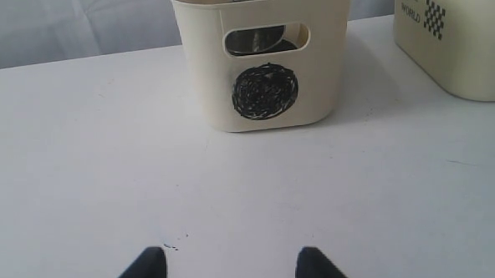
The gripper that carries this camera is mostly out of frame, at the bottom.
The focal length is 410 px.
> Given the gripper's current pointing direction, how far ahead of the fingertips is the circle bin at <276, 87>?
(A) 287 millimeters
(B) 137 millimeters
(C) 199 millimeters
A
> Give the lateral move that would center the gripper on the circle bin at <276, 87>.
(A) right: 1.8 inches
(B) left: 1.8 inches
A
